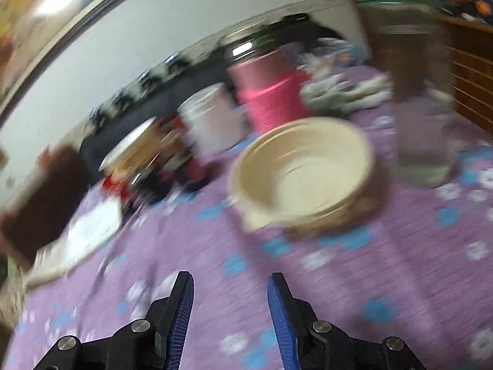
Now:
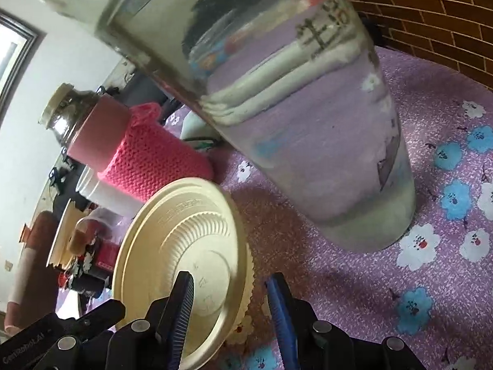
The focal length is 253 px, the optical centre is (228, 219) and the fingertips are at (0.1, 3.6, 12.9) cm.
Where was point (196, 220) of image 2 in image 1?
[316, 149]
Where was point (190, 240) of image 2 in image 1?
[301, 163]
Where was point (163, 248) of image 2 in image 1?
[277, 162]
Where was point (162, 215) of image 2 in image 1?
[291, 137]
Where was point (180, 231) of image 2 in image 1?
[297, 154]
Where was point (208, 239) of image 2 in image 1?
[322, 164]
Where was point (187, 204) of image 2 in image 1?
[315, 137]
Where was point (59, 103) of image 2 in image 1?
[257, 32]
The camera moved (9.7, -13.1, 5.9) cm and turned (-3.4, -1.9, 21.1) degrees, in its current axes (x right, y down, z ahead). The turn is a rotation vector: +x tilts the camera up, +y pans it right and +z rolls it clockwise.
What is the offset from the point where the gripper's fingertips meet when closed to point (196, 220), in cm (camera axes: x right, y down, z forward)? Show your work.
Same point in image 1: (316, 149)
Lens distortion: small
With the camera's turn undone = (316, 149) rotated by (3.4, 1.9, -21.1) degrees = (292, 102)
Parallax in y = 102 − 220 = -118 px
Pixels from centre = 102 − 219 = -117 px
Depth = (focal length × move down − pixels from centre × move ahead) / parallax = (253 × (-13.1) − (-117) × 5.9) / (-118) = (-3314.3 − (-690.3)) / (-118) = -2624 / (-118) = 22.2 cm
Right of the camera = (x − centre x) × depth / focal length = (196 − 228) × 22.2 / 253 = -2.8 cm
Down from the camera = (y − centre y) × depth / focal length = (220 − 219) × 22.2 / 253 = 0.1 cm
From the fingertips = (right, down, depth) − fingertips = (-2.8, 0.1, 22.2) − (0.1, 3.6, 12.9) = (-2.9, -3.5, 9.3) cm
Between the fingers? no
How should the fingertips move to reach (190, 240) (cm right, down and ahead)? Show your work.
Same point in image 1: (301, 163)
Lens distortion: small
With the camera's turn undone = (301, 163) rotated by (3.4, 1.9, -21.1) degrees = (283, 122)
Parallax in y = 122 − 240 = -118 px
Pixels from centre = 122 − 219 = -97 px
Depth = (focal length × move down − pixels from centre × move ahead) / parallax = (253 × (-13.1) − (-97) × 5.9) / (-118) = (-3314.3 − (-572.3)) / (-118) = -2742 / (-118) = 23.2 cm
Right of the camera = (x − centre x) × depth / focal length = (190 − 228) × 23.2 / 253 = -3.5 cm
Down from the camera = (y − centre y) × depth / focal length = (240 − 219) × 23.2 / 253 = 1.9 cm
From the fingertips = (right, down, depth) − fingertips = (-3.5, 1.9, 23.2) − (0.1, 3.6, 12.9) = (-3.6, -1.7, 10.3) cm
Between the fingers? no
